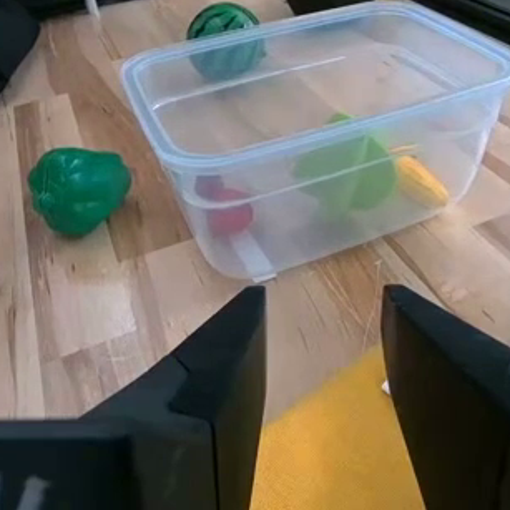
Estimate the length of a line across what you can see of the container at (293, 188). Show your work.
True size ~ 13.2 cm
Opposite edges: (301, 16), (381, 235)
Size in pixels = sqrt((381 - 301)**2 + (235 - 16)**2) = 233 px
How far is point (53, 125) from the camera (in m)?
0.412
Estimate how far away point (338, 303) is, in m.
0.256
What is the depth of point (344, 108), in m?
0.363
